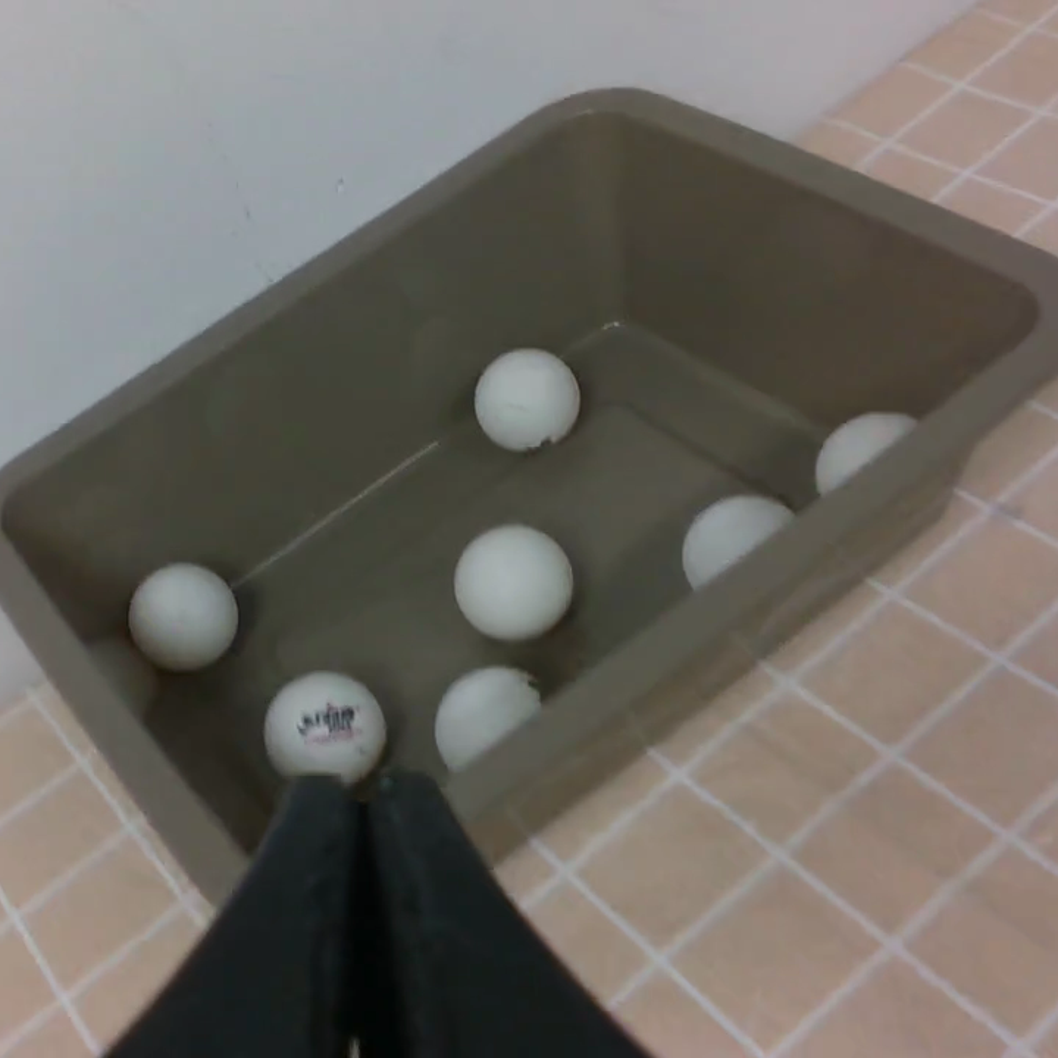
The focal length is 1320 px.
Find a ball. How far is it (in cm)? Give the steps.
Location: (182, 614)
Edge pixels: (134, 642), (232, 593)
Size in pixels = √((232 − 134)² + (642 − 593)²) = 110 px
Actual size ≈ 3.9 cm
Distance from the camera = focal length × actual size ÷ size in pixels = 1320 × 3.9 ÷ 110 = 46.8 cm
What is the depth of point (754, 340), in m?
0.493
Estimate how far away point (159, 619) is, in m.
0.469
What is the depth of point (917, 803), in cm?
38.6
